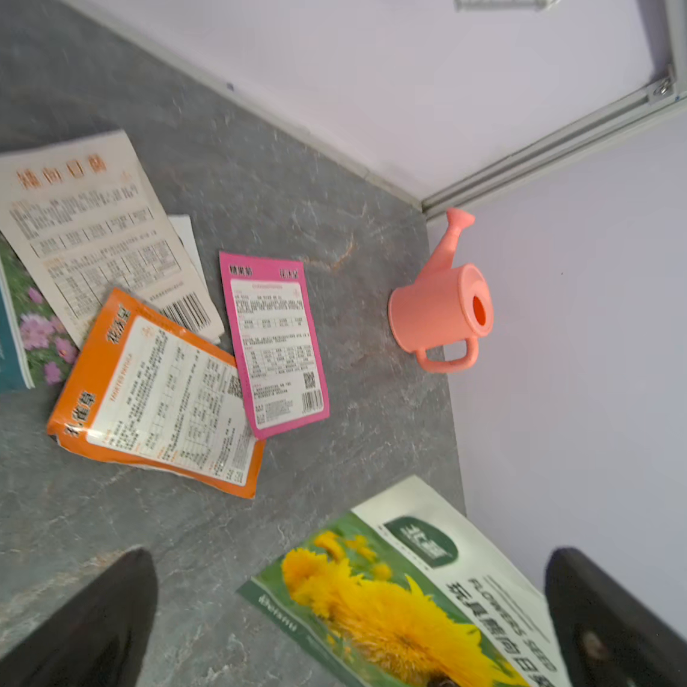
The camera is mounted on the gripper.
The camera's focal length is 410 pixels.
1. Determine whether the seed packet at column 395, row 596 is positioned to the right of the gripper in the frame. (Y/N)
Y
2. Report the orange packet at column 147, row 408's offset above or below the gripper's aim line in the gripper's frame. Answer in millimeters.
Down 94 millimeters
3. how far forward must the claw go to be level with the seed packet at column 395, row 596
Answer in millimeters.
50 millimeters
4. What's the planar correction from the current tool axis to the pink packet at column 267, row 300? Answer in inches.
Left 3.1 inches, then down 2.7 inches
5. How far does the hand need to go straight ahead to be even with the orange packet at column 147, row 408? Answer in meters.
0.195 meters
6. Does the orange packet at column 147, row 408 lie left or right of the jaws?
Left
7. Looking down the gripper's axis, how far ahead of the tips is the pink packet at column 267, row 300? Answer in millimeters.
342 millimeters
